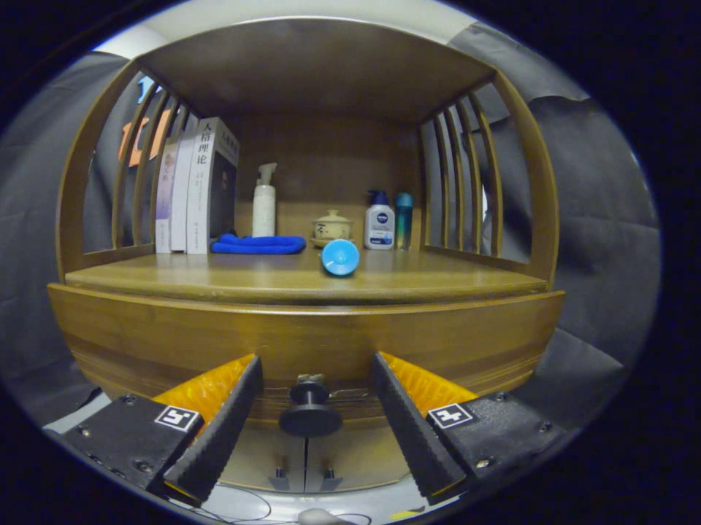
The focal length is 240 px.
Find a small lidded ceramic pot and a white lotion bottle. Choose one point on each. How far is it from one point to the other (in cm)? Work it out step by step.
Small lidded ceramic pot: at (331, 227), depth ≈ 41.7 cm
White lotion bottle: at (379, 221), depth ≈ 45.6 cm
Gap across the image ≈ 10.2 cm
Depth gap = 45.6 − 41.7 = 3.9 cm
Straight-line distance = √(gap across the image² + depth gap²) = √(10.2² + 3.9²) = 10.9 cm
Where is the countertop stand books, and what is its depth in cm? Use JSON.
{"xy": [196, 189], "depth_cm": 31.4}
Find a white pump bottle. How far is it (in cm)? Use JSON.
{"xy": [264, 202], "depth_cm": 43.3}
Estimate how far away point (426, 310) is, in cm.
13.9
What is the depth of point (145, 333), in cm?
12.9
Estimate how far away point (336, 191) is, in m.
0.480
